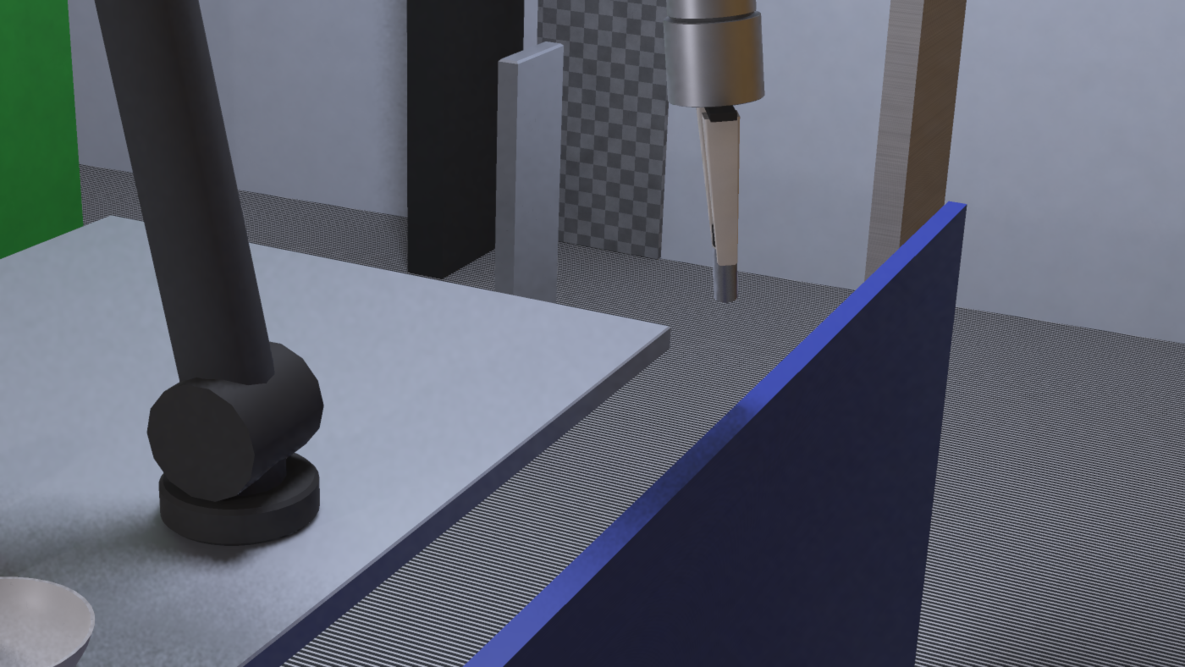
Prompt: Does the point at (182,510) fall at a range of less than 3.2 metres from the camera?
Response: Yes

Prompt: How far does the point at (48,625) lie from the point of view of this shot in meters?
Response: 1.40

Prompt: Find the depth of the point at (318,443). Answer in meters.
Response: 1.77

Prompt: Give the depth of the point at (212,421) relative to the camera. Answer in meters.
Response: 1.54

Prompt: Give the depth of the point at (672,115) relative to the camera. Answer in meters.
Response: 4.41

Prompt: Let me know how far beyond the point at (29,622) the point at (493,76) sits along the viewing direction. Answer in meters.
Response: 2.99

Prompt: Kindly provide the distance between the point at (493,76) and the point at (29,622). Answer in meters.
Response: 3.11

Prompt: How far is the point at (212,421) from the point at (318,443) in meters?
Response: 0.24

